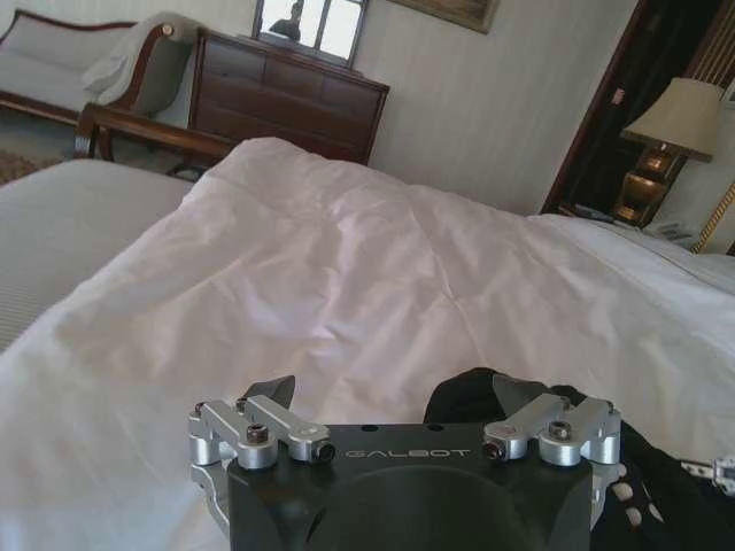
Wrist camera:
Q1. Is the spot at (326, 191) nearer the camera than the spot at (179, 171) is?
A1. Yes.

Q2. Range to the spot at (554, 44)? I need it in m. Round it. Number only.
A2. 3.2

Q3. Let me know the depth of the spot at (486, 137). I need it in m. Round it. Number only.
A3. 3.5

